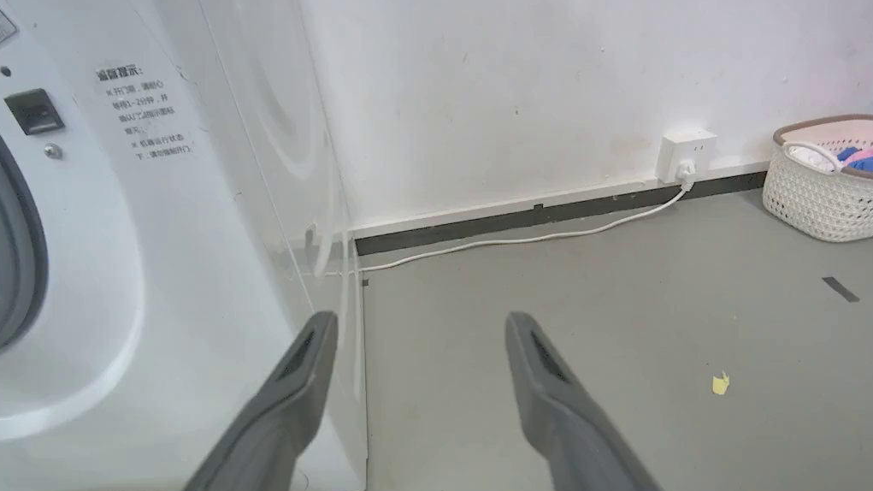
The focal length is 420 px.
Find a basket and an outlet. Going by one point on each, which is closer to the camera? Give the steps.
Basket: pixel (841, 203), depth ≈ 69.7 cm
Outlet: pixel (685, 144), depth ≈ 80.7 cm
Comparison: 69.7 < 80.7
Closer: basket
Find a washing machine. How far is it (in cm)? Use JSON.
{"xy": [111, 251], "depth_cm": 28.0}
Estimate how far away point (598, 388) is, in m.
0.599
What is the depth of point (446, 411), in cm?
60.6
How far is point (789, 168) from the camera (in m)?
0.761
